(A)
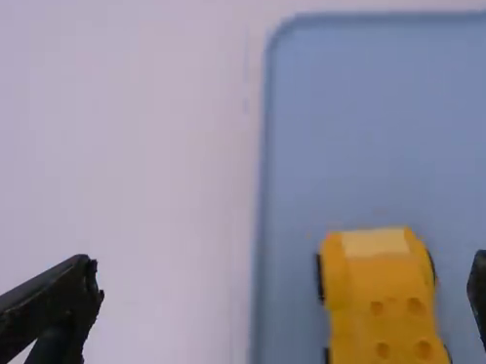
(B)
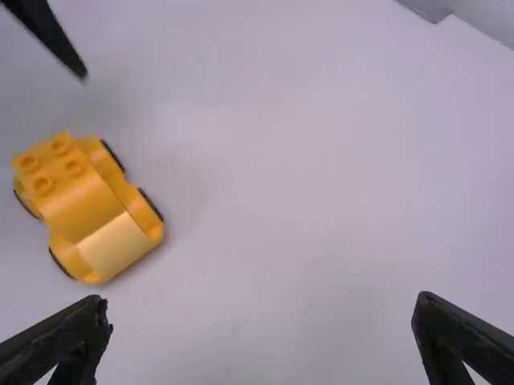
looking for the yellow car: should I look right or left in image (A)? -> right
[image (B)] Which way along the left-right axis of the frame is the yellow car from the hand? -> left
